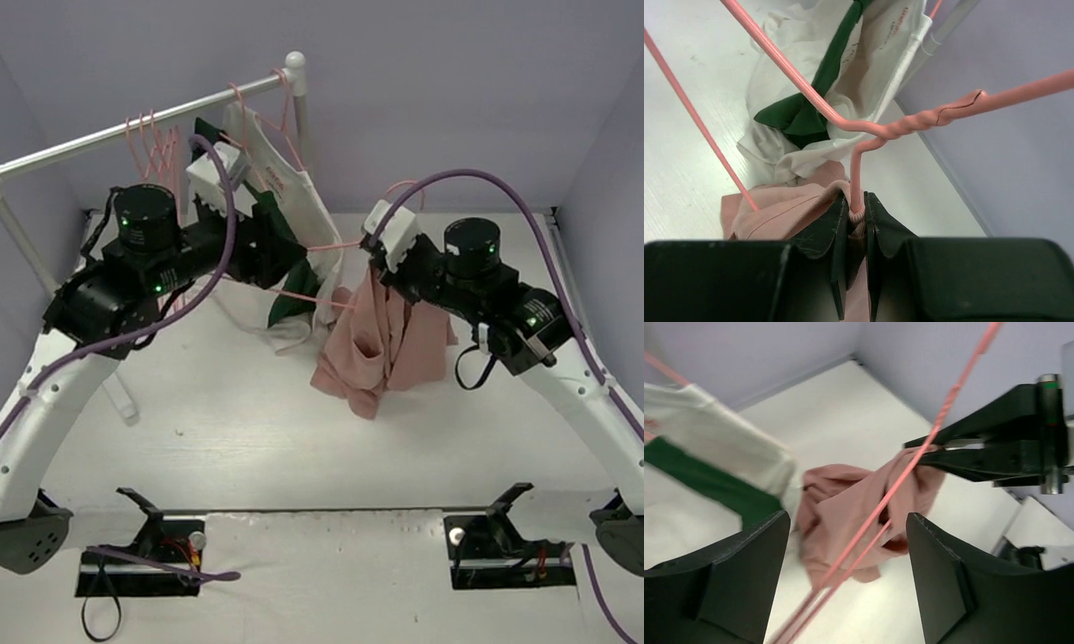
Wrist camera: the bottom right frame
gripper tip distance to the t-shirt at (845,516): 0.218 m
